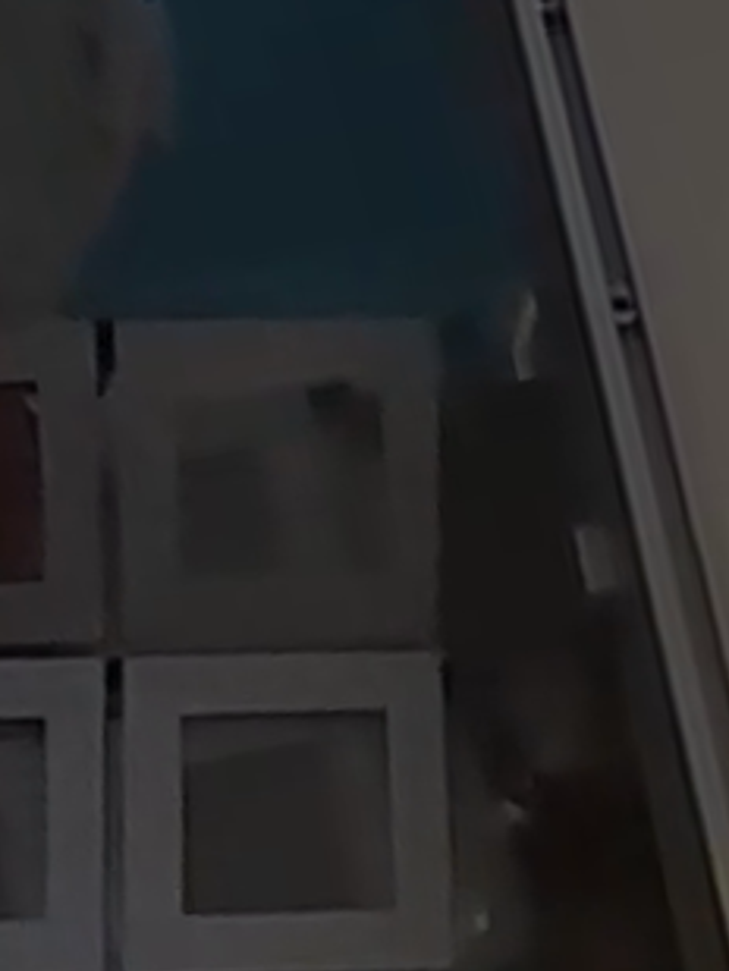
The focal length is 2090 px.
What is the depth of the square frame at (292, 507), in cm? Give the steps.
Edge pixels: (109, 467), (439, 467)
Real size ≈ 8.5 cm
Apparent size = 439 - 109 = 330 px
Depth = focal length · real size / apparent size = 2090 · 8.5 / 330 = 53.8 cm
